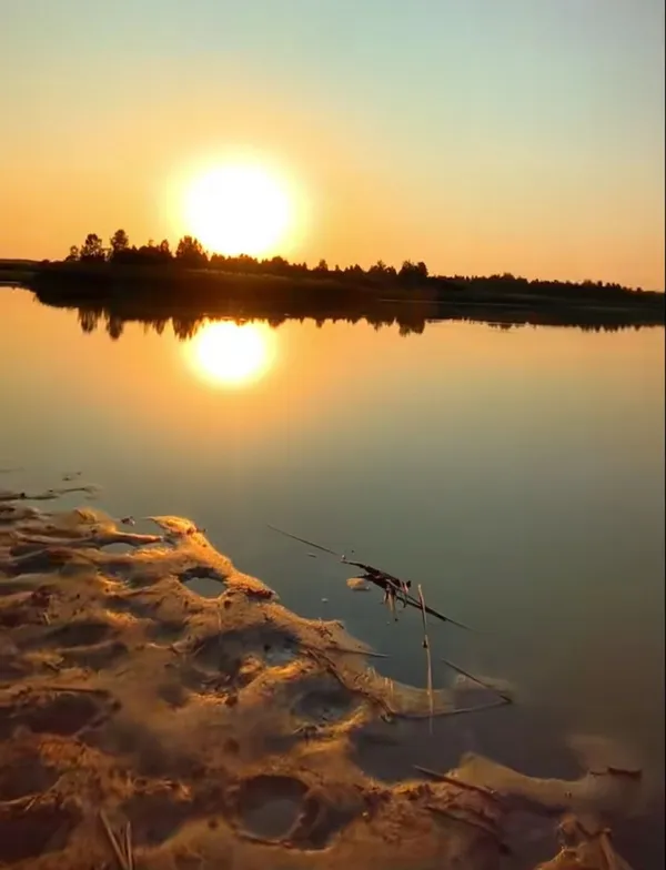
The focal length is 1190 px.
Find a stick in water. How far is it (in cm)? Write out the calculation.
Position in the image: (427, 656)
Edges: (420, 584), (432, 731)
Span in pixels = sqrt((432 - 420)^2 + (731 - 584)^2) = 147 px
Real span ≈ 38.0 cm
Distance = focal length * real span / span in pixels = 1190 * 38.0 / 147 = 307.6 cm
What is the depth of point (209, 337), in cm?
319.9
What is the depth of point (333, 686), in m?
2.927
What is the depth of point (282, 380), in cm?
326.1
